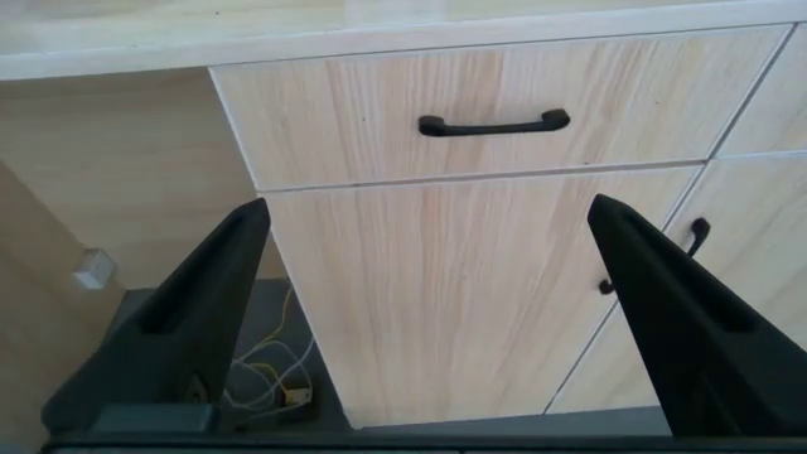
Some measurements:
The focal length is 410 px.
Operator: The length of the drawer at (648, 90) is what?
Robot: That's around 0.483 meters.
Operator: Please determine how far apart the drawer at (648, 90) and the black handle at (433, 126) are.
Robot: It comes to 0.203 meters.
